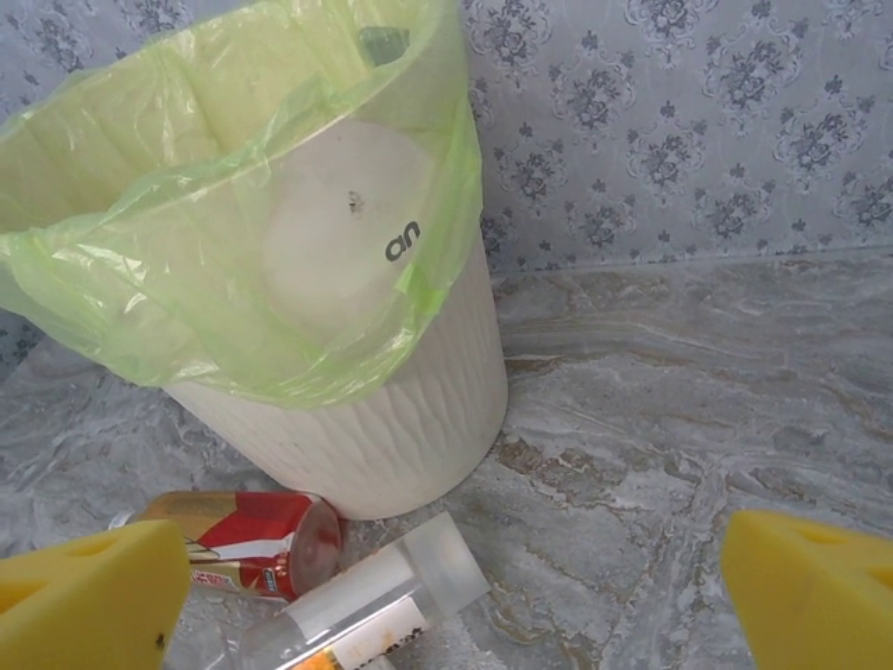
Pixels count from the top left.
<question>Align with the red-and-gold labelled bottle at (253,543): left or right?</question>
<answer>left</answer>
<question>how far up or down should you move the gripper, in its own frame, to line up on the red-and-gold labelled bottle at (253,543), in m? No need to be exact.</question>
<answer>down by 0.21</answer>
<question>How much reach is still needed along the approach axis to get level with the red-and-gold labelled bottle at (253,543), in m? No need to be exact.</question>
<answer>0.20</answer>
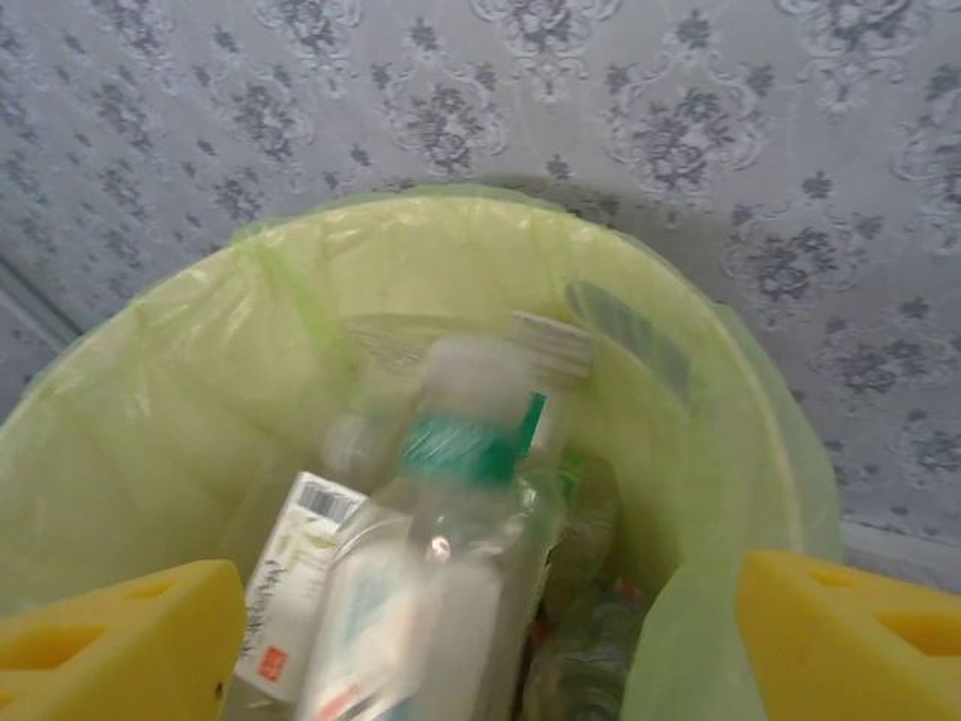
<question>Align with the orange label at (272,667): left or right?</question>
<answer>left</answer>
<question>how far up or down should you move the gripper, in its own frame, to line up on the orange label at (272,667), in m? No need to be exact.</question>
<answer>down by 0.13</answer>
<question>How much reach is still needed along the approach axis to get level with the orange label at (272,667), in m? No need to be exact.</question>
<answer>0.08</answer>
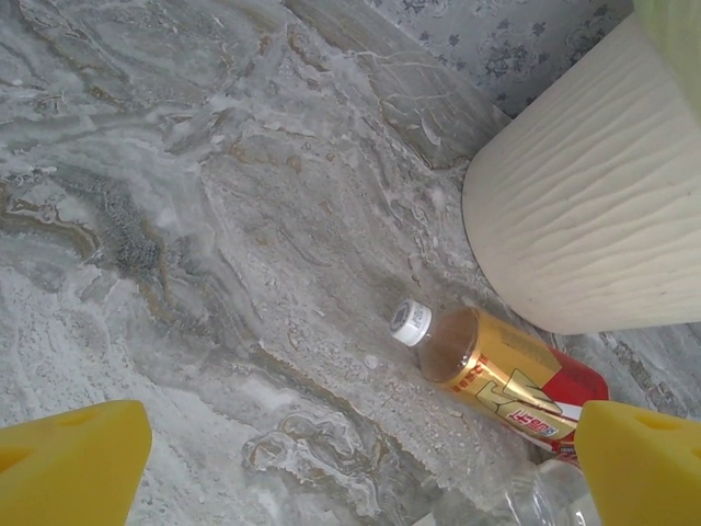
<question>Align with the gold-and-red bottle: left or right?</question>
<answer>right</answer>
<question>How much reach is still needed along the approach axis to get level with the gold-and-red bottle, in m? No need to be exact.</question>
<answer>0.17</answer>
